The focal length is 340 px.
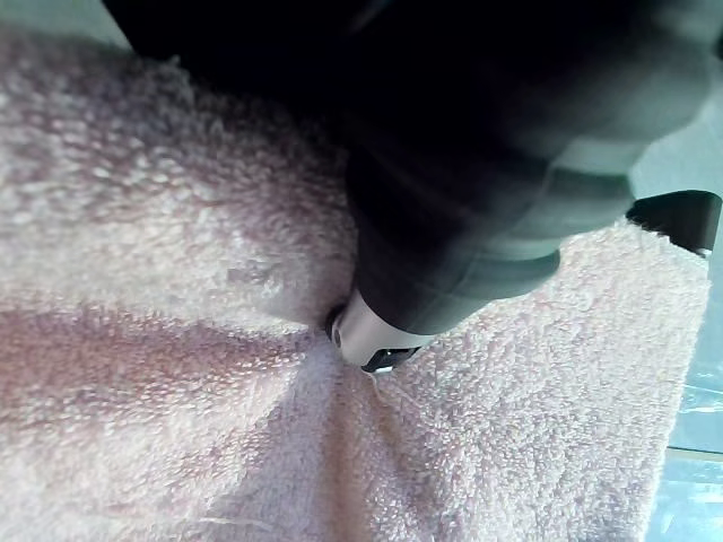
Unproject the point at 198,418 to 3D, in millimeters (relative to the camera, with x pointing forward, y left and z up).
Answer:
(103, 51, -41)

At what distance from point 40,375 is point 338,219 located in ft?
0.30

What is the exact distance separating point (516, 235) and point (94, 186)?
0.10 meters

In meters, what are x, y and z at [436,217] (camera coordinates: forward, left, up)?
(0.068, -0.013, 0.013)

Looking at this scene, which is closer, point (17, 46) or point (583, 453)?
point (17, 46)

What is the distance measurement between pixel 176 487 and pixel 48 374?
0.05 m

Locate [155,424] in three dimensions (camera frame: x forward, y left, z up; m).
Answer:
(0.100, 0.062, -0.041)

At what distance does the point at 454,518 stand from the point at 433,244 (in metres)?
0.09

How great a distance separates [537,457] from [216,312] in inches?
4.44

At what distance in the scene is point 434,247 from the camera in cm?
7.3

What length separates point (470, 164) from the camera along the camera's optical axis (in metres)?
0.06

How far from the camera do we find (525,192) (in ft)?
0.19

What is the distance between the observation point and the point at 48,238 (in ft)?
0.28

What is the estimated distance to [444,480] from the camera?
4.25 inches

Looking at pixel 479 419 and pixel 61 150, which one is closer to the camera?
pixel 61 150

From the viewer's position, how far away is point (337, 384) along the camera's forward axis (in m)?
0.12

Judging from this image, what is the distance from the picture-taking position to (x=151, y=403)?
10.0cm

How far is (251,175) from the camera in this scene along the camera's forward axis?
9.7 centimetres

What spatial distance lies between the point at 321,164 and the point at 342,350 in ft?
0.19

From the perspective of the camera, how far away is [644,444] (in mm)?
126

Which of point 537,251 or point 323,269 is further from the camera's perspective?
point 323,269
